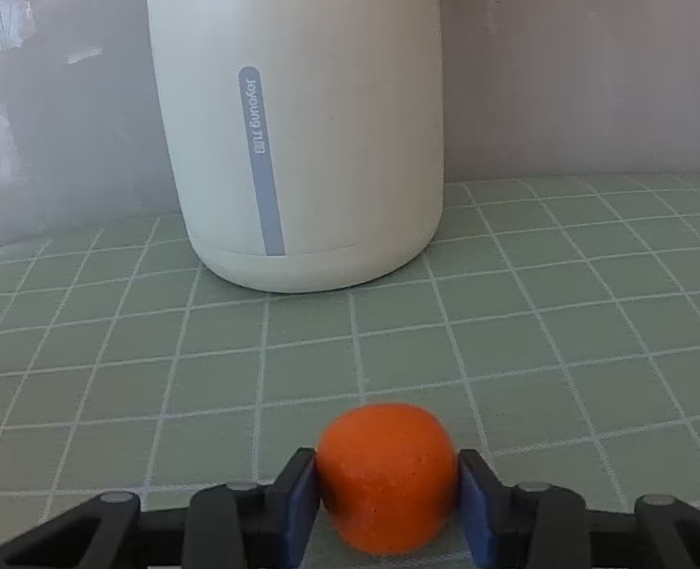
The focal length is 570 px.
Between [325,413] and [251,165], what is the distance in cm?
9.9

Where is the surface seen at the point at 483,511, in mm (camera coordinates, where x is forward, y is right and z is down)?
(95, 24, 40)

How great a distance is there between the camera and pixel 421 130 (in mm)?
239

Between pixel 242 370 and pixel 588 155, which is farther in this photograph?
pixel 588 155

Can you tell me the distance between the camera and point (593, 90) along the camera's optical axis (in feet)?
1.081

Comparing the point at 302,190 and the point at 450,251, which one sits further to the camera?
the point at 450,251

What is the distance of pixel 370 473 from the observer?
0.114 m

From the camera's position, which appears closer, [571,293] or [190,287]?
[571,293]

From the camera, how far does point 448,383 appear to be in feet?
0.655

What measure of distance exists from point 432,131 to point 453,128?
0.101 m

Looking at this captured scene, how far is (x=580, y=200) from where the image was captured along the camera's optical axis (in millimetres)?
310

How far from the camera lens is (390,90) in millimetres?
219

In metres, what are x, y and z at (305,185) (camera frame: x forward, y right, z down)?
(0.224, -0.018, -0.039)

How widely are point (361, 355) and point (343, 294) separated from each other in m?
0.042

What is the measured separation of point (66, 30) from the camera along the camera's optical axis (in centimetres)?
30.1

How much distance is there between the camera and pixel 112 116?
33.1 cm

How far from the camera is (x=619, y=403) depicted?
7.16 inches

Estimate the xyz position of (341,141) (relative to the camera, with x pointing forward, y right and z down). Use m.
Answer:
(0.218, -0.004, -0.055)

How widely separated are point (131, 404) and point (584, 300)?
19.0cm

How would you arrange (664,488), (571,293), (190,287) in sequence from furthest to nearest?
(190,287) → (571,293) → (664,488)

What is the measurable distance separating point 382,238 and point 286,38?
0.309 ft

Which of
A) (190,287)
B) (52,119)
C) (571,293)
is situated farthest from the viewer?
(52,119)

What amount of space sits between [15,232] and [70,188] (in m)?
0.061
